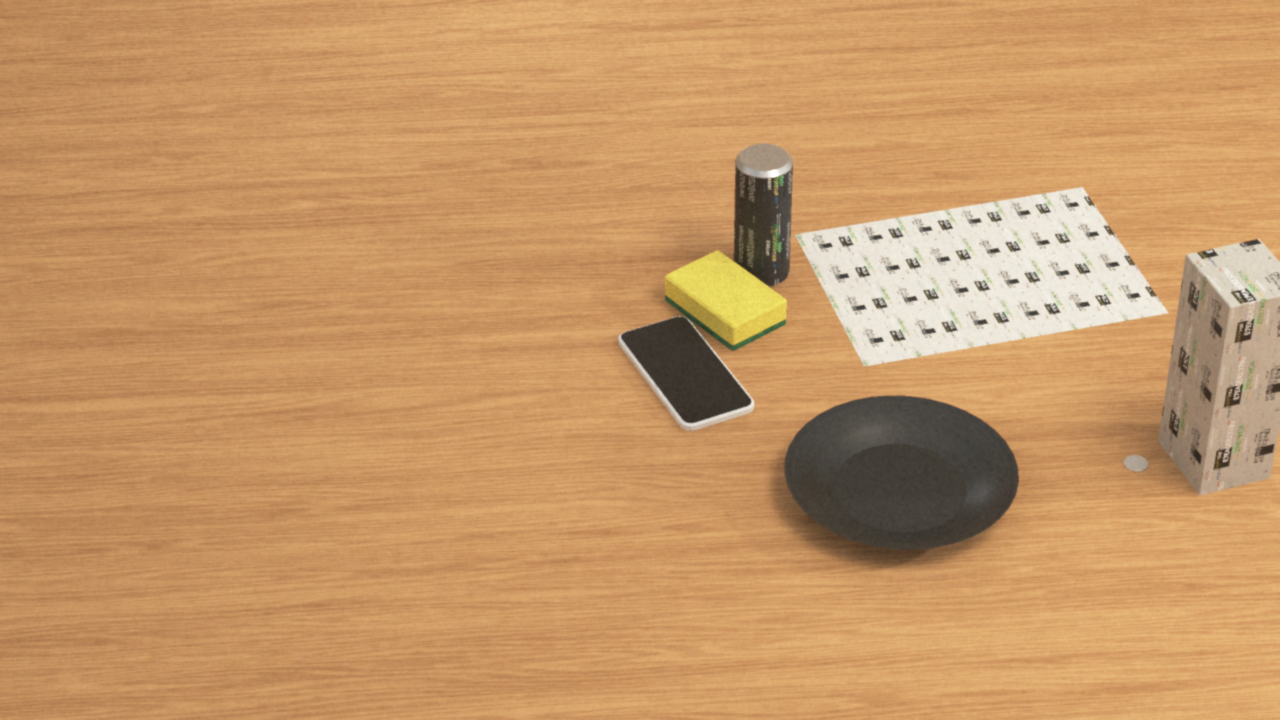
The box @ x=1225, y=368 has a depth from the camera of 7.2 ft.
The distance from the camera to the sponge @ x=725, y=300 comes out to 8.0 ft.
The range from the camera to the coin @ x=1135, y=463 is 7.5 ft.
